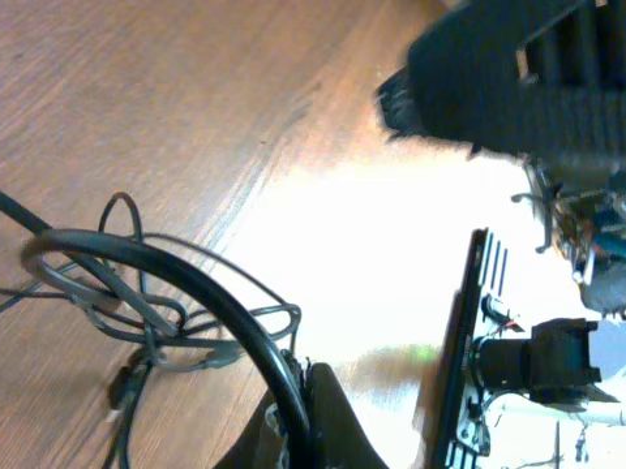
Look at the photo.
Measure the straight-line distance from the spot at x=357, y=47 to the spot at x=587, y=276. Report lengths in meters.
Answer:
About 2.673 meters.
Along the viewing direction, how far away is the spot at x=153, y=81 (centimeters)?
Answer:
About 36.6 centimeters.
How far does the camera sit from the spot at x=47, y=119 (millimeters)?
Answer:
About 308 millimeters.
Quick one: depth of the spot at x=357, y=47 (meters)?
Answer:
About 0.550 meters.
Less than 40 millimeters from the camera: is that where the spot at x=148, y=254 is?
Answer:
No.
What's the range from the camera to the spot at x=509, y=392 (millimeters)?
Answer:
About 480 millimeters.
